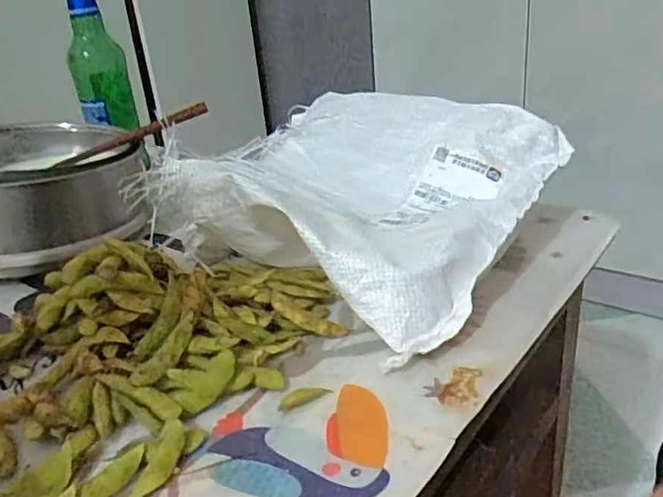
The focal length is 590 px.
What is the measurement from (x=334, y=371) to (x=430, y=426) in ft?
0.257

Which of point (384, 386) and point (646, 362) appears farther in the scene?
point (646, 362)

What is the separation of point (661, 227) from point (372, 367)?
1.009 m

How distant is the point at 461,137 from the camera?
1.804 ft

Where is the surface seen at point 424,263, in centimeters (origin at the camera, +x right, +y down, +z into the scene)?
(6.2, 1.0, 39.3)

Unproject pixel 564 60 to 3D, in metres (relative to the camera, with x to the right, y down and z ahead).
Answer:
(0.324, -0.261, 0.825)

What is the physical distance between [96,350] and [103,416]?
0.204ft

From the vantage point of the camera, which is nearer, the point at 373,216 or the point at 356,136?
the point at 373,216

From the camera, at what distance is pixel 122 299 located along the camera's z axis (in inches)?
15.22

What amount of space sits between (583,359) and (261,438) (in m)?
0.995

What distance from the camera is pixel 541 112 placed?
97.5 cm

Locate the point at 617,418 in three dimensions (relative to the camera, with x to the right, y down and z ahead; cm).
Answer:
(49.0, 29.1, 101.3)

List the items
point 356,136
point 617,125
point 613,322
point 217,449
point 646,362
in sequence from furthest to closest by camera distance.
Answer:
point 613,322 → point 646,362 → point 617,125 → point 356,136 → point 217,449

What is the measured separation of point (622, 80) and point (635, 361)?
56.9 centimetres

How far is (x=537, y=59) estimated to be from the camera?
2.702ft

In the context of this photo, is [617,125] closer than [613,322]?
Yes

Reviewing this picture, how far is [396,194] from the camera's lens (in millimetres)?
559

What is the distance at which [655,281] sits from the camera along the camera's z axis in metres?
1.253

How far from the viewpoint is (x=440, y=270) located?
39.2cm

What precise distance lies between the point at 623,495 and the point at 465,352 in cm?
68.8

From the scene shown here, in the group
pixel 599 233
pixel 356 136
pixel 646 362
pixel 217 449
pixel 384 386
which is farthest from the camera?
pixel 646 362

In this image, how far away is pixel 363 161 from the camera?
0.594 meters

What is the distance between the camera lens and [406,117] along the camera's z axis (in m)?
0.598
